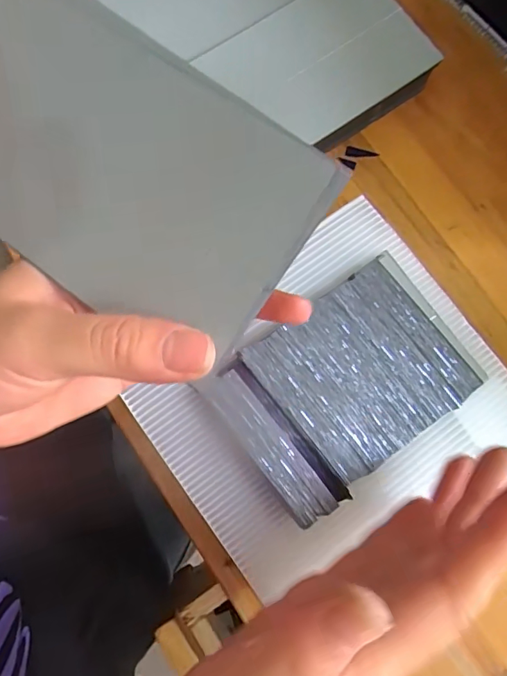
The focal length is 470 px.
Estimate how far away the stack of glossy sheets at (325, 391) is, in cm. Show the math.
Edges: (248, 455), (435, 318)
Actual span ≈ 10.9 cm
Span in the image = √((435 - 248)² + (455 - 318)²) = 232 px
Depth = focal length · actual span / span in the image = 470 · 10.9 / 232 = 22.1 cm
